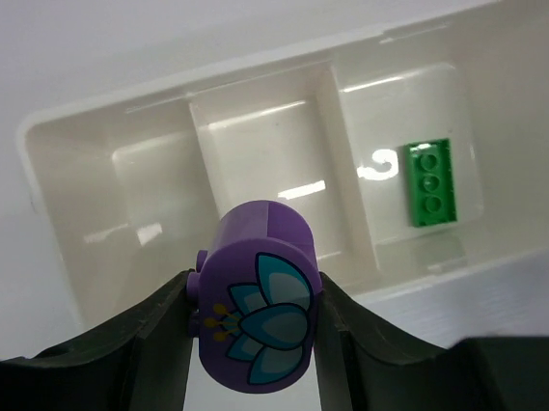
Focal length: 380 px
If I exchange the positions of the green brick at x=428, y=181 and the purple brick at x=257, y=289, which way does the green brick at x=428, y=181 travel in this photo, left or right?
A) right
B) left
B) left
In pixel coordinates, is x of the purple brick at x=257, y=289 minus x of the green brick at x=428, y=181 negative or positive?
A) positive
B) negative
B) negative
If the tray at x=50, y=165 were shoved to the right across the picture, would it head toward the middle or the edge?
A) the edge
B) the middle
B) the middle
